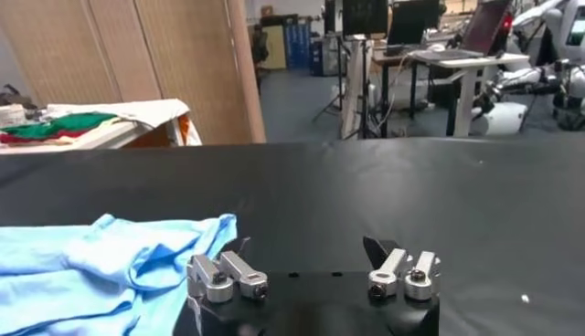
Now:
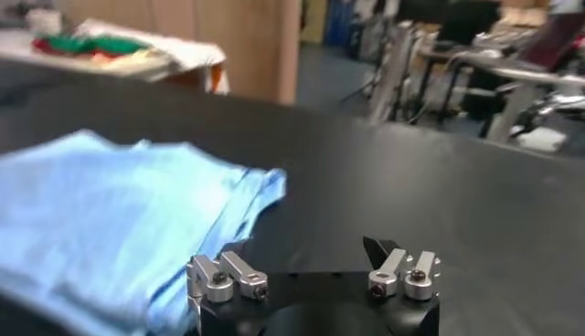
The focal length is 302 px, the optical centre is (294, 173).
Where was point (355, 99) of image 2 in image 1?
[327, 113]
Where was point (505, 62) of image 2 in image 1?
[449, 54]
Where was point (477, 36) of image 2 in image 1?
[426, 31]
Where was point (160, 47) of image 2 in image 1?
[123, 114]
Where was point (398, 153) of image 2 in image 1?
[344, 172]
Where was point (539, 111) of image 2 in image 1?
[494, 90]
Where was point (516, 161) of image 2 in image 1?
[451, 153]
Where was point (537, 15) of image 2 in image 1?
[474, 2]
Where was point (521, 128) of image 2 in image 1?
[481, 109]
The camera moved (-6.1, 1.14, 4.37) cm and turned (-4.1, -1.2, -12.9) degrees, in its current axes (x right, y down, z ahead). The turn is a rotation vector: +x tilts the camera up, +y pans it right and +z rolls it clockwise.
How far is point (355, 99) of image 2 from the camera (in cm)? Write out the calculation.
In image 1: (327, 113)
Lens distortion: small
Without the rotation = (327, 113) rotated by (4.1, 1.2, 12.9) degrees = (349, 100)
Disparity in x = 349 - 355 = -6 px, too small to triangulate
Depth ≈ 348.3 cm
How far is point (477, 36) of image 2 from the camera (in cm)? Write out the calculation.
In image 1: (426, 31)
Lens distortion: small
Without the rotation = (426, 31) rotated by (4.1, 1.2, 12.9) degrees = (470, 38)
Disparity in x = 470 - 477 = -7 px, too small to triangulate
Depth ≈ 271.7 cm
